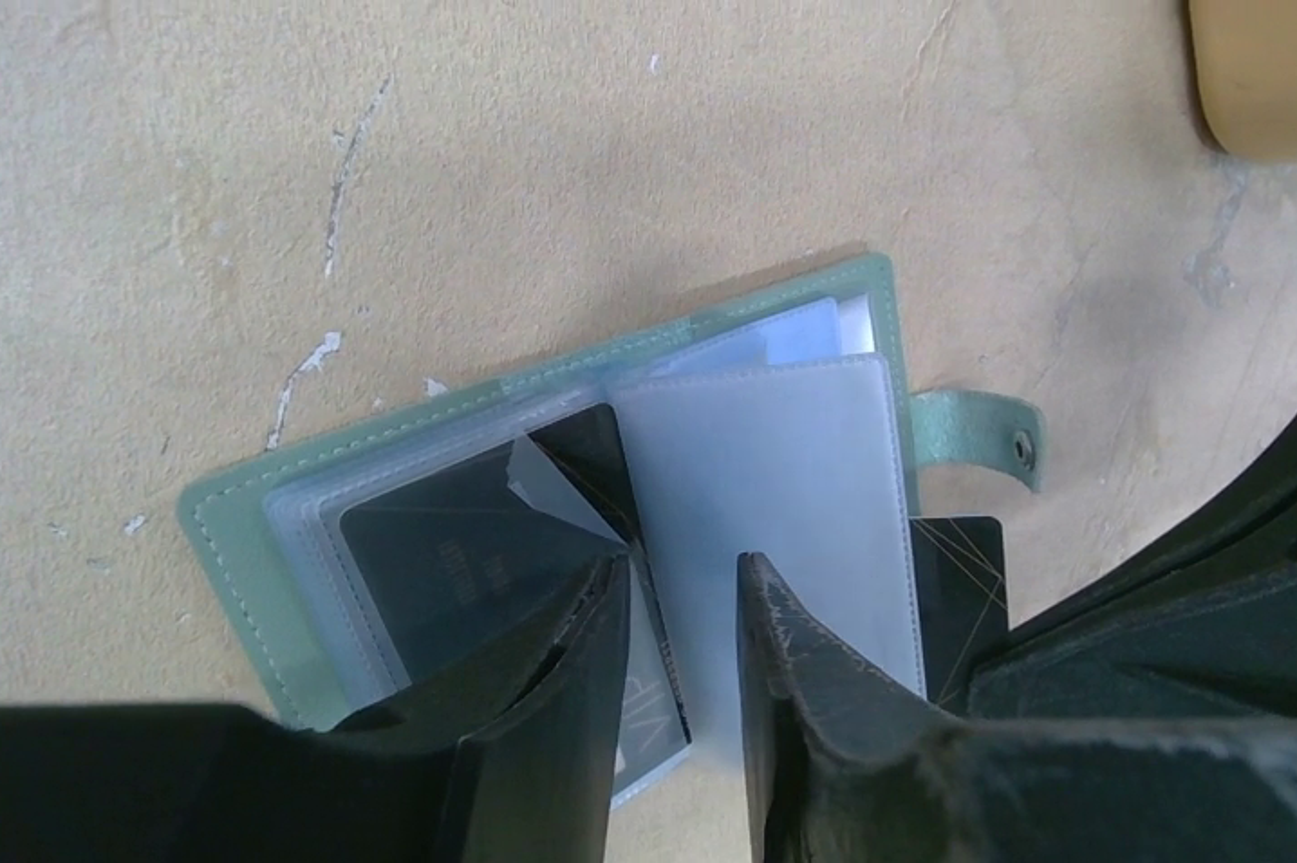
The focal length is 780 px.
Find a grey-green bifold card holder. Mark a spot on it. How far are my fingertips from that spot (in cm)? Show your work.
Where the fingertips would meet: at (680, 572), depth ~ 14.8 cm
Grey-green bifold card holder: at (718, 437), depth ~ 15.6 cm
Ahead = object depth - fingertip depth = 15.6 - 14.8 = 0.8 cm
Right of the fingertips ~ 0.7 cm
Down from the fingertips ~ -2.6 cm
Distance = sqrt(ahead**2 + right**2 + down**2) = sqrt(0.8**2 + 0.7**2 + (-2.6)**2) = 2.8 cm
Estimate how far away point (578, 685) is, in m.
0.090
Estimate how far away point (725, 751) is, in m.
0.181
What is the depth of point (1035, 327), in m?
0.236
